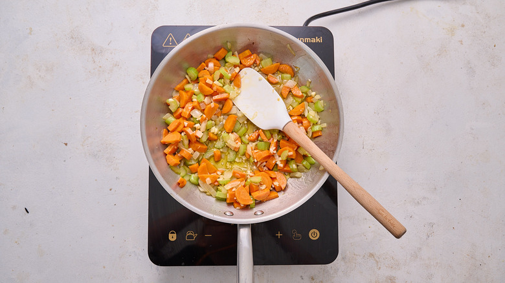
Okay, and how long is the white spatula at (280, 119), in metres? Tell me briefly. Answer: End to end, the white spatula at (280, 119) spans about 0.326m.
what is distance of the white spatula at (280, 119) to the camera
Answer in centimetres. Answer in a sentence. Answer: Relative to the camera, the white spatula at (280, 119) sits at a depth of 62.0cm.
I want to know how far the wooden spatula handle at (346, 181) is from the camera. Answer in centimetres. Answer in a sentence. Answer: In camera coordinates, the wooden spatula handle at (346, 181) has a depth of 56.6cm.
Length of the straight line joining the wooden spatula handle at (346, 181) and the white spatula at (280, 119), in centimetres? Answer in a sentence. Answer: The distance separating the wooden spatula handle at (346, 181) and the white spatula at (280, 119) is roughly 12.8cm.
